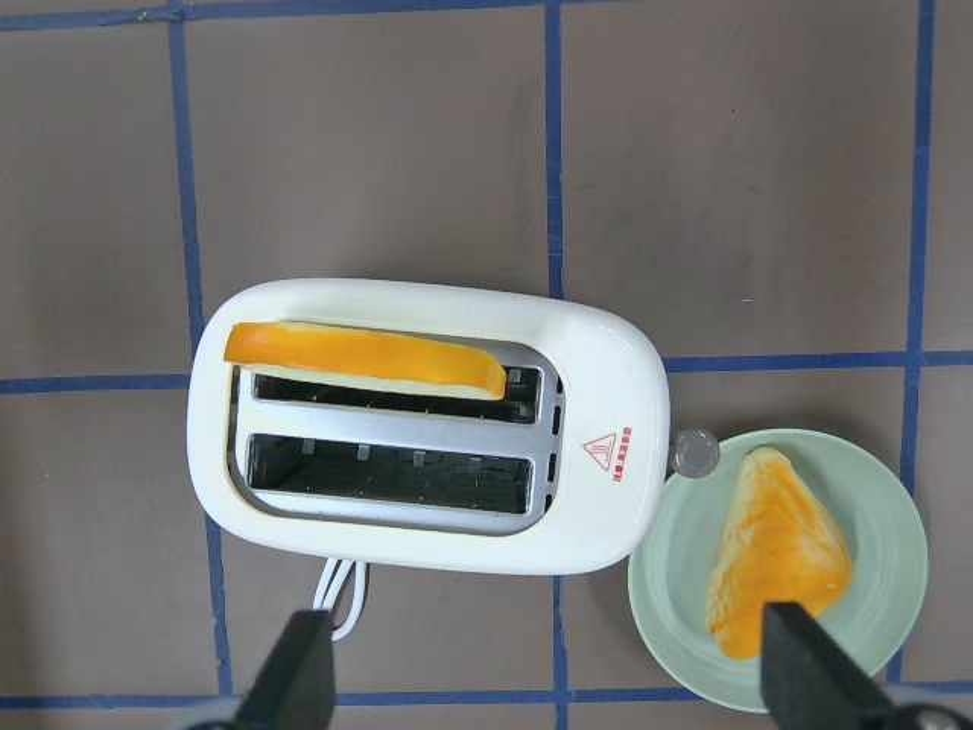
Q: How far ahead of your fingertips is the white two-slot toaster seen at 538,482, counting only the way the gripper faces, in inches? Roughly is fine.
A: About 6 in.
